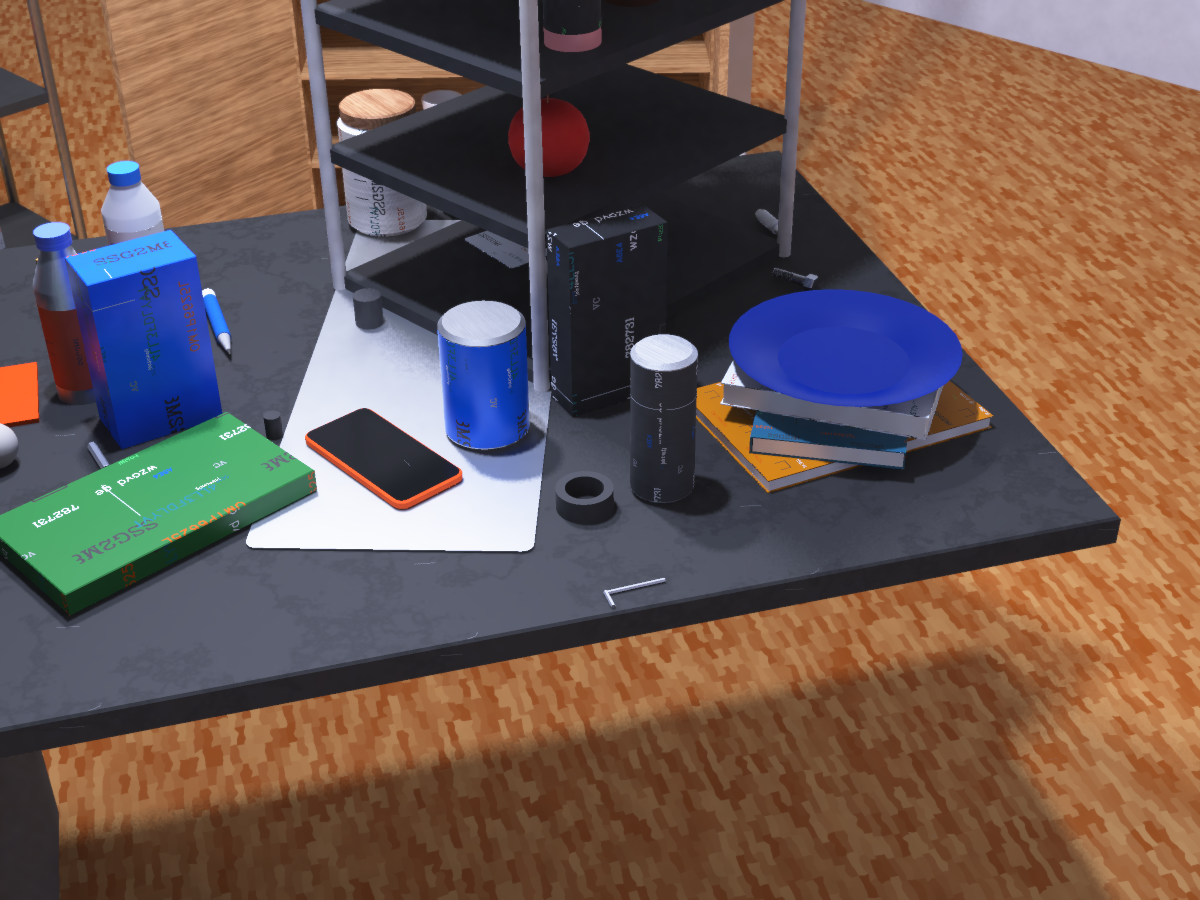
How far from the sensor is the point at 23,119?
4168 mm

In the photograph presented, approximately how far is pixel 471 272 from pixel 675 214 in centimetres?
24.7

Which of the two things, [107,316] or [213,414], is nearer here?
[107,316]

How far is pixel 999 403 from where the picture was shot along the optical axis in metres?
1.446

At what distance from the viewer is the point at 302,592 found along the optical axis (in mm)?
1233

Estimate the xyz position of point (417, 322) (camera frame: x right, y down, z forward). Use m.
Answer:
(-0.177, -0.124, 1.567)

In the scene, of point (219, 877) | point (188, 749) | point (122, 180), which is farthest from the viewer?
point (188, 749)

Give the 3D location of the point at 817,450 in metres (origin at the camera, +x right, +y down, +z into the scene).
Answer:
(0.181, 0.000, 1.348)

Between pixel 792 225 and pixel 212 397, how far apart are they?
66.7cm

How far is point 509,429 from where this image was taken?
137.8cm

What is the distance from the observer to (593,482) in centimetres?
132.5

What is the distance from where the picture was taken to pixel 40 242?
4.529 ft

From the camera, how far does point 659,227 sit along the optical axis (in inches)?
54.17

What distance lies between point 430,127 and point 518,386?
1.181 ft

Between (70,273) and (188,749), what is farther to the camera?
(188,749)

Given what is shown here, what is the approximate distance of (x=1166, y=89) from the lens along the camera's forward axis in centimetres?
426.2

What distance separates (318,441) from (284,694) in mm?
288

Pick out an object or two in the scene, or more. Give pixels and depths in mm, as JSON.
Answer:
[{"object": "plug", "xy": [767, 220], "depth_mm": 1730}, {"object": "box", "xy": [603, 303], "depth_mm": 1386}]
